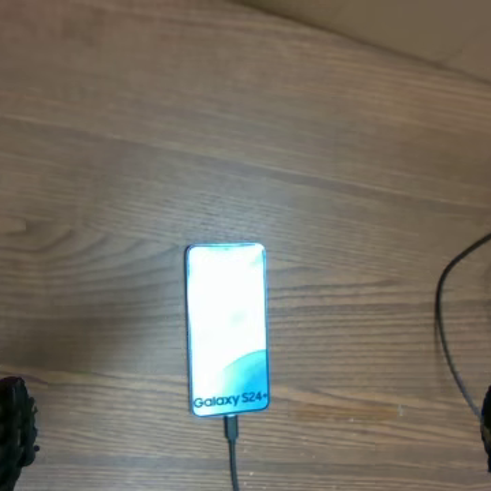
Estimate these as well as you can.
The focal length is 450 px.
[INFO] the phone forward separation from the jaw tips along the approach axis: 10.7 inches
[INFO] the phone side-to-side offset from the jaws: 0.7 inches to the left
